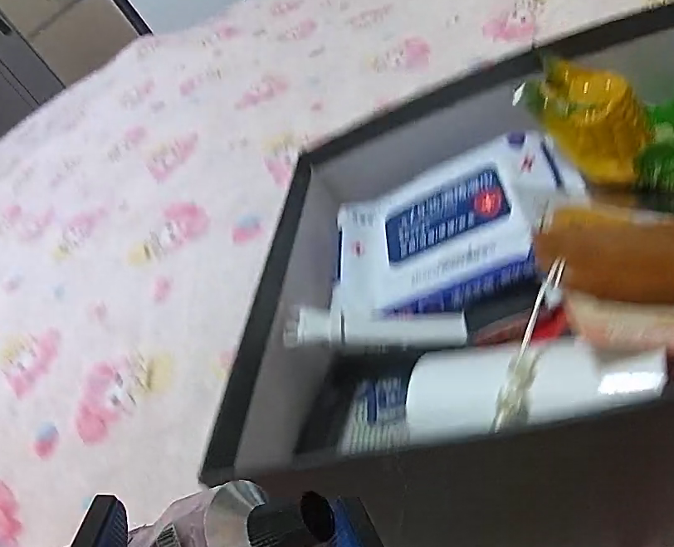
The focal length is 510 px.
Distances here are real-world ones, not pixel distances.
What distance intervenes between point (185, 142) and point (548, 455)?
2.027ft

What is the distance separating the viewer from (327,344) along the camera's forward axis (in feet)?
0.847

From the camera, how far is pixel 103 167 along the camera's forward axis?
2.380ft

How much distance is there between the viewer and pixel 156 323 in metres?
0.410

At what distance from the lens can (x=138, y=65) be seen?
97.7 cm

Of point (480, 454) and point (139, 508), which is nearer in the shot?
point (480, 454)

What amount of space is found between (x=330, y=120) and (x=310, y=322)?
34.7 centimetres

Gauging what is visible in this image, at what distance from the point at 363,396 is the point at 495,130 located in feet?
0.593

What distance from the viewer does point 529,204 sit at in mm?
248

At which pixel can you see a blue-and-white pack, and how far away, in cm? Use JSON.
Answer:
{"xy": [452, 222], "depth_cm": 27.2}

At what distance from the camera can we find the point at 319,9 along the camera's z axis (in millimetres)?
872

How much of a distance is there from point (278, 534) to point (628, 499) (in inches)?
4.86

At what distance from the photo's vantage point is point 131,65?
3.263 feet

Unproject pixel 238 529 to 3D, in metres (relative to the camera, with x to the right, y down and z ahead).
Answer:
(-0.021, 0.058, 0.104)

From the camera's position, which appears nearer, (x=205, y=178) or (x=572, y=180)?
(x=572, y=180)

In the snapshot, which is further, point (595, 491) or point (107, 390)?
point (107, 390)

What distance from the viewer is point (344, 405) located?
0.263 metres

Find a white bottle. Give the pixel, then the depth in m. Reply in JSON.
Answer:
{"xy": [495, 379], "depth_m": 0.171}

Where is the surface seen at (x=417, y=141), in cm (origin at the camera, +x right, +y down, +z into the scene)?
(5.4, -8.6, 32.3)

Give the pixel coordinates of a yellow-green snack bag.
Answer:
(635,127)
